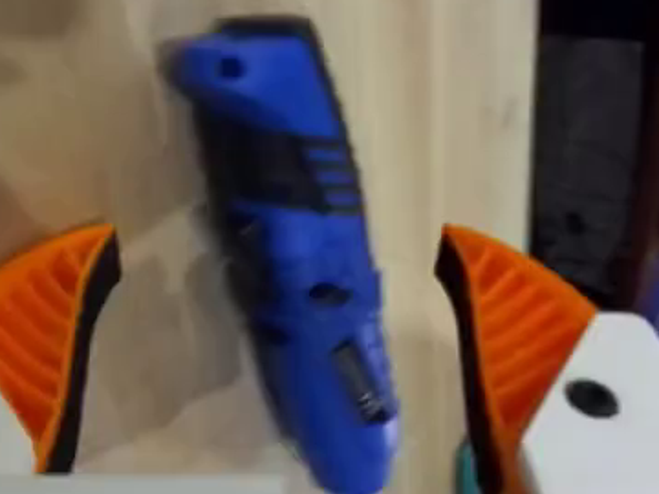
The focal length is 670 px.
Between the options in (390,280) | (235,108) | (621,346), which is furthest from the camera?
(390,280)

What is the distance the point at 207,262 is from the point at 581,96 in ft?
7.817

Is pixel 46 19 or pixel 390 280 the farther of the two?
pixel 390 280

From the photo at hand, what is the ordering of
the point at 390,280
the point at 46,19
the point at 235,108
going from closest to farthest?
the point at 46,19 < the point at 235,108 < the point at 390,280

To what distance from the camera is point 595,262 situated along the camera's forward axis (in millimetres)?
2505

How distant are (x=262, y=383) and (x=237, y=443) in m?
0.027

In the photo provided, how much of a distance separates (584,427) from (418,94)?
196 mm

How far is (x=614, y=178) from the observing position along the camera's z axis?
2497 millimetres

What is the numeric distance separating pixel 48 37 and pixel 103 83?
0.065ft

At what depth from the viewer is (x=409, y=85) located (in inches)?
11.13

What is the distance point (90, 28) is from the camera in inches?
6.68

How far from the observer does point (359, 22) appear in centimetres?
24.9

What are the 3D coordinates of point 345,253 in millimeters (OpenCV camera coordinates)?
(4, 2, 214)

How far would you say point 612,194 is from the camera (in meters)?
2.505

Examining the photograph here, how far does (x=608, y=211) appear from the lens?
2.509 meters

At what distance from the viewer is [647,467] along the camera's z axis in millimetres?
113

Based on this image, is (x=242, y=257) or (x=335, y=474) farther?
(x=335, y=474)

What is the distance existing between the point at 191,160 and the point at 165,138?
0.013 m

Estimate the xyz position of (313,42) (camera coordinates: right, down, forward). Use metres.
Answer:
(-0.005, -0.058, 0.188)

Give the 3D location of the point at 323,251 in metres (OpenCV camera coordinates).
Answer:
(-0.002, 0.001, 0.209)

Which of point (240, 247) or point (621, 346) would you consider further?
point (240, 247)

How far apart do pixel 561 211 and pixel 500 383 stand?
100.04 inches

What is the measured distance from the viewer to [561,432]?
0.388ft
